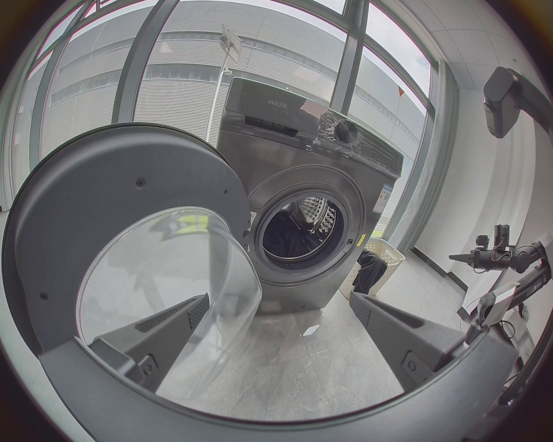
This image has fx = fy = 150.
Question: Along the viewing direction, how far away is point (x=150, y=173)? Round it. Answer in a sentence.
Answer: Along the camera's viewing axis, point (x=150, y=173) is 0.10 m out.

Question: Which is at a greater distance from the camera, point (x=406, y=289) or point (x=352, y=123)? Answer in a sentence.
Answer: Comparing point (x=352, y=123) and point (x=406, y=289), the more distant object is point (x=406, y=289).

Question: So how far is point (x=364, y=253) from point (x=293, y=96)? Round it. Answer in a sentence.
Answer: The 3D distance between point (x=364, y=253) and point (x=293, y=96) comes to 0.79 m.

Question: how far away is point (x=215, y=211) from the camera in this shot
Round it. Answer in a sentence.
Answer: The estimated depth of point (x=215, y=211) from the camera is 0.21 m.

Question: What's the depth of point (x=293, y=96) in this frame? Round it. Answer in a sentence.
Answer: The distance between the lens and point (x=293, y=96) is 0.27 m.

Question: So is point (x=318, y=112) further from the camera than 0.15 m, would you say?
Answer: yes

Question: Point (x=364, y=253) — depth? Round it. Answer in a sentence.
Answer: Measured from the camera, point (x=364, y=253) is 0.74 m away.

